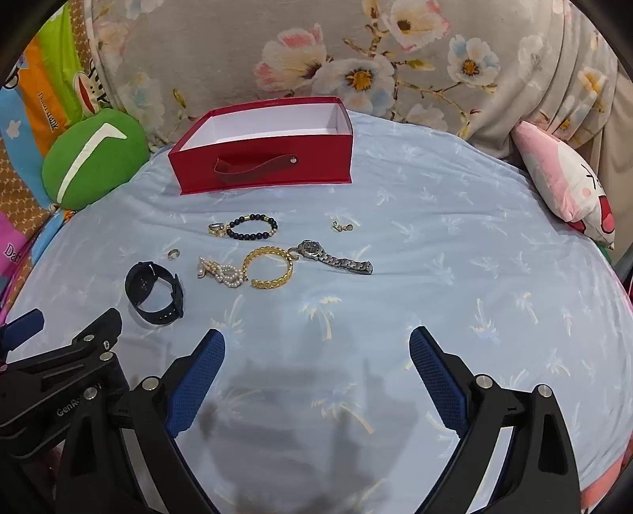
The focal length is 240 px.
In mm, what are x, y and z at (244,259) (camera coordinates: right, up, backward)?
(-85, 7, -277)

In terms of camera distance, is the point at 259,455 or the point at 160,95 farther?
the point at 160,95

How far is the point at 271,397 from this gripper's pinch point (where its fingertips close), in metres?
0.093

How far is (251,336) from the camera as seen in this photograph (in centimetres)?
21.5

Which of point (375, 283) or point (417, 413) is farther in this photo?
point (375, 283)

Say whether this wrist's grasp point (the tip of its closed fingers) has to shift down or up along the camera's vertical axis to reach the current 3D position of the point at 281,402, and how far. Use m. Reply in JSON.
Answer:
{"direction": "down", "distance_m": 0.073}

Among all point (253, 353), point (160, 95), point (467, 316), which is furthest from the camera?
point (160, 95)

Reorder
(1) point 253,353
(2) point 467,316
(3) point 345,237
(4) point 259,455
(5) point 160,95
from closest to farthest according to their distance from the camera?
(4) point 259,455, (1) point 253,353, (2) point 467,316, (3) point 345,237, (5) point 160,95

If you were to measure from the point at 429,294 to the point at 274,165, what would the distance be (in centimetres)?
29.6

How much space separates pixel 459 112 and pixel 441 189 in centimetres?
33.6

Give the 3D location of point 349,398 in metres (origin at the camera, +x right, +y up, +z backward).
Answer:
(0.026, -0.106, -0.176)

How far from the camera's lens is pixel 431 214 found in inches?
13.82

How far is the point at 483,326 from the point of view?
8.43 inches

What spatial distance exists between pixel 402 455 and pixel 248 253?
0.267 m

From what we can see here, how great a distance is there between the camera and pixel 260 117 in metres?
0.511

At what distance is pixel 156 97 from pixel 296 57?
394 mm

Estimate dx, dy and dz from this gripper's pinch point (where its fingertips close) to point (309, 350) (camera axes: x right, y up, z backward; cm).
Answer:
(-0.8, -3.7, -7.7)

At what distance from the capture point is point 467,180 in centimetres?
44.7

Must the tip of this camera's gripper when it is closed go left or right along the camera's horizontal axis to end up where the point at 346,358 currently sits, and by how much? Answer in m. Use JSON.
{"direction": "right", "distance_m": 0.024}

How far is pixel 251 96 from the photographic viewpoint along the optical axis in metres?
0.508

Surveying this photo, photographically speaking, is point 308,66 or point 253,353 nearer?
point 253,353

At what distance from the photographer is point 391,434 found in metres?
0.152

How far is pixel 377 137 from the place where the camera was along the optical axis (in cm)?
51.0

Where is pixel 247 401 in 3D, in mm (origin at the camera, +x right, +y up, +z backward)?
(-57, -110, -173)

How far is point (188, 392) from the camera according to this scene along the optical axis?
72 mm

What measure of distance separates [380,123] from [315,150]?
0.295 m

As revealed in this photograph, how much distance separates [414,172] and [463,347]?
0.374m
